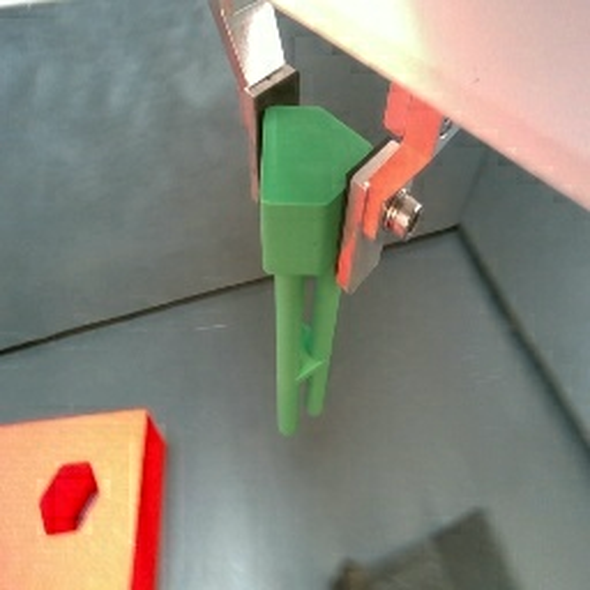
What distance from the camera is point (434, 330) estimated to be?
1.120 ft

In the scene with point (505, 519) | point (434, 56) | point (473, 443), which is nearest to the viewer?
point (434, 56)

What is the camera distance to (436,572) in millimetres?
244

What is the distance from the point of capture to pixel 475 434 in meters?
0.295

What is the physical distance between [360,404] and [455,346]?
4.03 inches

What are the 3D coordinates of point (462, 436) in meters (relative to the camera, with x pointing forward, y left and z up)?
(0.294, -0.143, -0.086)

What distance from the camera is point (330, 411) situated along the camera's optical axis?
0.998 ft

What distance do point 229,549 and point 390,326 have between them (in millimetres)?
201

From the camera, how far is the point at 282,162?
0.413ft

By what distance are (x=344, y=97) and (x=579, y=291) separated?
243 millimetres

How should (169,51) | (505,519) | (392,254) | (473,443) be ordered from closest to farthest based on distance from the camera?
(505,519)
(473,443)
(169,51)
(392,254)

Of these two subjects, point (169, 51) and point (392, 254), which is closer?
point (169, 51)

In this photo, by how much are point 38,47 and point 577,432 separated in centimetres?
50.6

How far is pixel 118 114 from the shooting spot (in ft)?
1.030

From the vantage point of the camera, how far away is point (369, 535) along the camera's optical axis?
0.260 metres

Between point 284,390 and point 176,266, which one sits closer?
point 284,390

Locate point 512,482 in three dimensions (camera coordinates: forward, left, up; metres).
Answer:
(0.277, -0.174, -0.108)

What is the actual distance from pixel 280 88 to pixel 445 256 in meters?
0.296

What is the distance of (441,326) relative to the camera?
344 millimetres

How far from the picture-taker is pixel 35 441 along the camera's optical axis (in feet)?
0.790

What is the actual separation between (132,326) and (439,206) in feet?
1.073

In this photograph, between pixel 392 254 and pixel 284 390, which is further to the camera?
pixel 392 254

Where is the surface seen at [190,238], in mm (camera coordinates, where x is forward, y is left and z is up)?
(341, 92, 42)
